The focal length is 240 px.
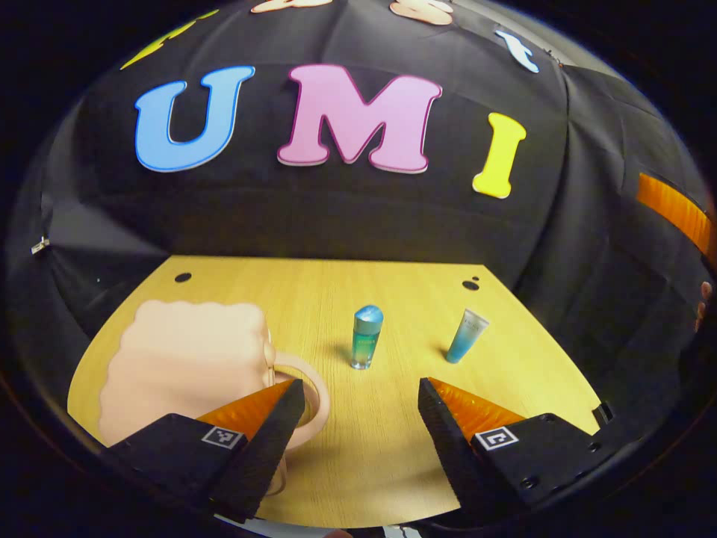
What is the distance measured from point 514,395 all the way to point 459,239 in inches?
21.37

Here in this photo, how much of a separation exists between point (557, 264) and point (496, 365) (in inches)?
23.97

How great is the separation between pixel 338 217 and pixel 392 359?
0.413 m

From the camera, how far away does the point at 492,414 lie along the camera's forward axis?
0.265ft

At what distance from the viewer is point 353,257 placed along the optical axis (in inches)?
28.12

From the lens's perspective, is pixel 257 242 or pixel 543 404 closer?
pixel 543 404

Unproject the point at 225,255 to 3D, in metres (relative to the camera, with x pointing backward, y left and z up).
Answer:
(-0.668, 0.411, 0.048)

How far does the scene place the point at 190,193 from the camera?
1.631ft

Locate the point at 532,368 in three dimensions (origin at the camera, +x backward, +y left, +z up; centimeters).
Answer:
(-37.6, -37.4, -24.1)

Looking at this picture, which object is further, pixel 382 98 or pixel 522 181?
pixel 522 181

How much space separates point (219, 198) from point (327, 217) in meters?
0.298

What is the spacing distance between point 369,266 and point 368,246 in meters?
0.078

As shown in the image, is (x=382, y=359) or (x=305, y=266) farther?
(x=305, y=266)

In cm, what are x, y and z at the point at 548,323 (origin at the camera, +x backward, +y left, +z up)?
(-73.1, -77.0, -25.0)

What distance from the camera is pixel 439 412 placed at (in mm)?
93

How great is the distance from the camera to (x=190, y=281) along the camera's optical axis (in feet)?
1.874

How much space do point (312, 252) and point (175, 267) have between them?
0.473 metres

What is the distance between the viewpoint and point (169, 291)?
519 millimetres

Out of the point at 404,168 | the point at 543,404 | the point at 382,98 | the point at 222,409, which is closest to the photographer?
the point at 222,409

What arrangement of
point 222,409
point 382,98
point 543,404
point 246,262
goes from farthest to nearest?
point 246,262 > point 382,98 > point 543,404 > point 222,409

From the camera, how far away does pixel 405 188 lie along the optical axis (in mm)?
583

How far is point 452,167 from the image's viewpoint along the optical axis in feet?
1.815

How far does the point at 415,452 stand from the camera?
237 millimetres
